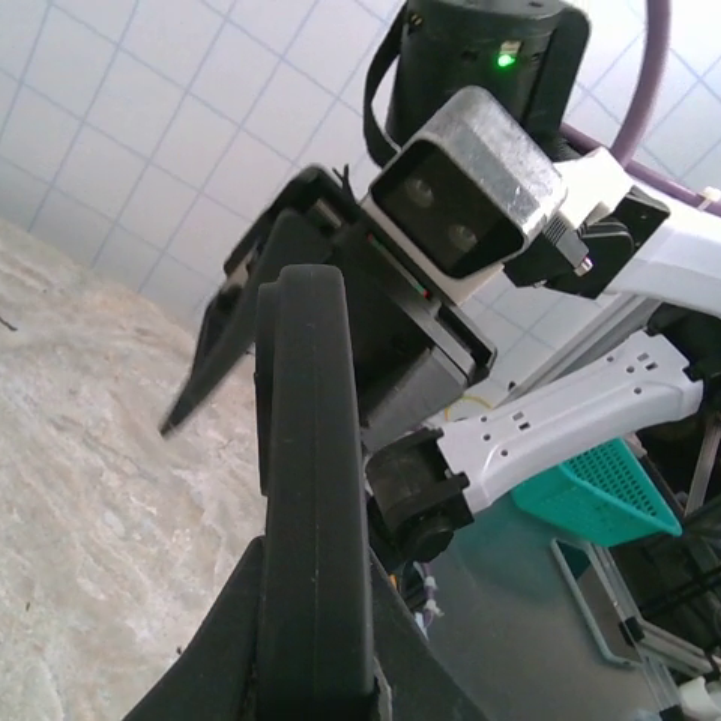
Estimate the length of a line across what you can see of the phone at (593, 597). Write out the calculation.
Physical size ≈ 17.0 cm
Edge pixels: (565, 541), (627, 665)
Size in pixels = √((627 - 565)² + (665 - 541)²) = 139 px
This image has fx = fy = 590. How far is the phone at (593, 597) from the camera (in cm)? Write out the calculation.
Distance = focal length × physical size / size in pixels = 590 × 17.0 / 139 = 72.2 cm
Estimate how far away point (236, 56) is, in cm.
59.2
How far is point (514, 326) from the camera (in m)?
0.79
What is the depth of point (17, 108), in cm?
61.8
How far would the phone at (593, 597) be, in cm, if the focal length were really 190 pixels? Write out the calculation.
Distance = focal length × physical size / size in pixels = 190 × 17.0 / 139 = 23.2 cm
